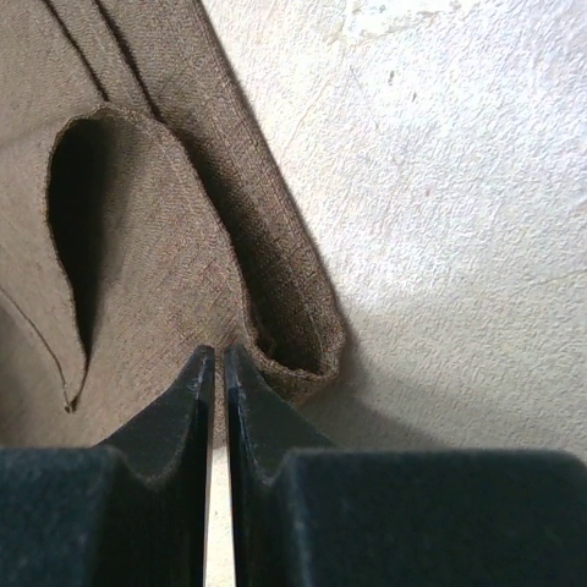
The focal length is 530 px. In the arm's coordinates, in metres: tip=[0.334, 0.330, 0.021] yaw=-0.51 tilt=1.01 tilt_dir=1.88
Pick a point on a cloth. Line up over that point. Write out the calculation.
Cloth: at (98, 198)
Where the gripper would land: (235, 351)
Offset right in the picture ≈ -0.065 m
Offset up in the picture ≈ 0.040 m
Picture right, in the arm's axes = (cos(yaw), sin(yaw)) = (cos(-0.51), sin(-0.51)) = (0.873, -0.488)
Picture up, in the arm's axes = (-sin(yaw), cos(yaw)) = (0.488, 0.873)
Move = offset right × picture right + offset up × picture up = -0.065 × (0.873, -0.488) + 0.040 × (0.488, 0.873) = (-0.037, 0.067) m
Target = tip + move = (0.334, 0.330) + (-0.037, 0.067) = (0.297, 0.397) m
Distance to move = √((-0.037)² + 0.067²) = 0.077 m
Lined up before moving (within 0.02 m)? 0.077 ≥ 0.02, so no
